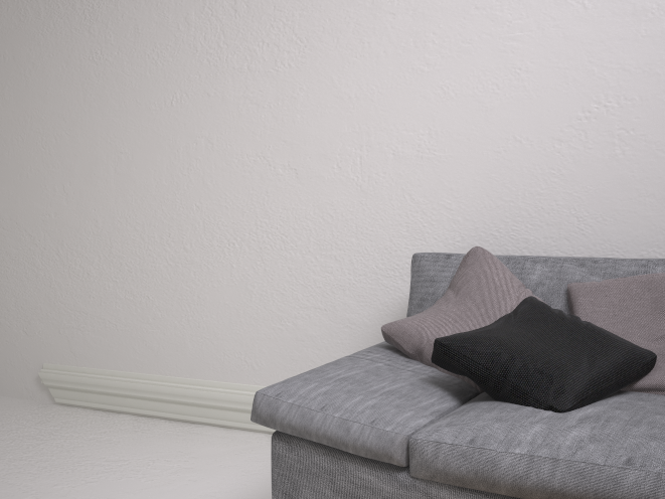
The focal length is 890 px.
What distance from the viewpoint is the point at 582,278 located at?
101 inches

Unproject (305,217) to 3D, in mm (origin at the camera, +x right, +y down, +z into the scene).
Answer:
(-104, -120, 3391)

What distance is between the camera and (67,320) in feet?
13.3

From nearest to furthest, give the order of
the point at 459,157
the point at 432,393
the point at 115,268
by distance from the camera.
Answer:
the point at 432,393 < the point at 459,157 < the point at 115,268

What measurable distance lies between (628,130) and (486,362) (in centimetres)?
104

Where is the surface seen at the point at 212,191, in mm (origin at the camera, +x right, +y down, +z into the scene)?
(-484, -233, 3593)

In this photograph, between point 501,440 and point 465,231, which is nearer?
point 501,440

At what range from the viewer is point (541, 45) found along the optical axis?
2.91 m

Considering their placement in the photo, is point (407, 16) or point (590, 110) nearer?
point (590, 110)

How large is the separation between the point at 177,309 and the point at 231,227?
46cm

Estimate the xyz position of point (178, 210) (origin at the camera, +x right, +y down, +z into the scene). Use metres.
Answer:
(-0.64, -0.16, 3.69)

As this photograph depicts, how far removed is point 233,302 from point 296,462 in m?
1.53

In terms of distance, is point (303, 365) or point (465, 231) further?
point (303, 365)

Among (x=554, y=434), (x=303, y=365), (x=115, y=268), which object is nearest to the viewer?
(x=554, y=434)

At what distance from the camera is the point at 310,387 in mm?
2196

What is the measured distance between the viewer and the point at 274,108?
3416mm

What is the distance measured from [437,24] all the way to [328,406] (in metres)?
1.53

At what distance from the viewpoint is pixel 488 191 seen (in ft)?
9.95

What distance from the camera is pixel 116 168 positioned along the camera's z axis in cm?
383

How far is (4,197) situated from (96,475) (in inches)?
65.8

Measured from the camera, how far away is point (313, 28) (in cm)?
330

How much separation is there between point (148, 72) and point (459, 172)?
1.43 m

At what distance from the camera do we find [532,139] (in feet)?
9.66
